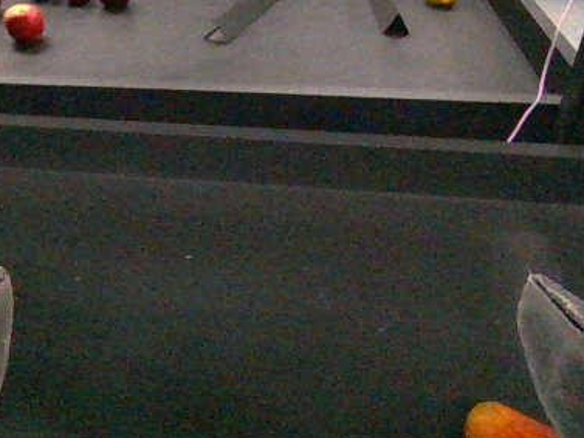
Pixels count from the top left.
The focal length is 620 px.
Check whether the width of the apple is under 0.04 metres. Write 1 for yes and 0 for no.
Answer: 0
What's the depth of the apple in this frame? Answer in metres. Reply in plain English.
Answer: It's about 1.161 metres away.
